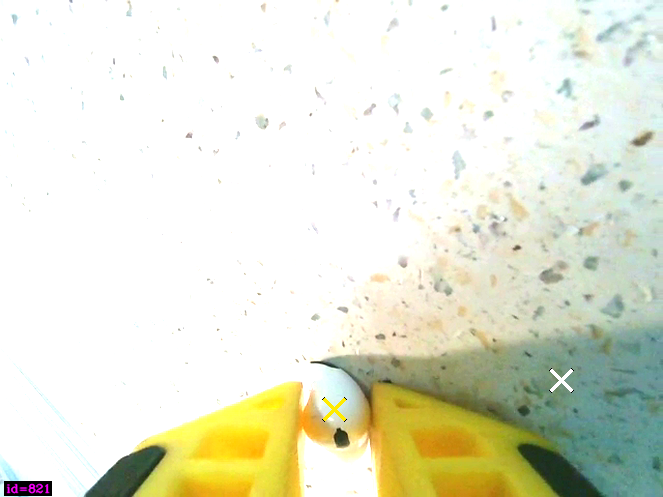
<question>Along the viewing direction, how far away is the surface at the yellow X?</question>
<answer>8.6 cm</answer>
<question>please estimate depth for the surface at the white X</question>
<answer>6.9 cm</answer>
